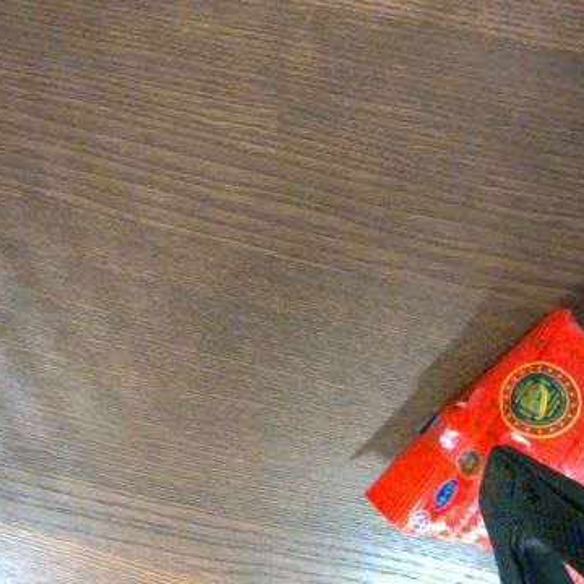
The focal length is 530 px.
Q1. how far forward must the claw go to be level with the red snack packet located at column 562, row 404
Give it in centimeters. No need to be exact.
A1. Approximately 10 cm.

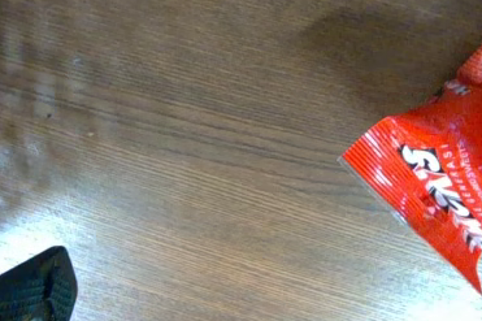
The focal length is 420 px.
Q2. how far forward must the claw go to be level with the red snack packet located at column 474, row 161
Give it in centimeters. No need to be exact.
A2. Approximately 8 cm.

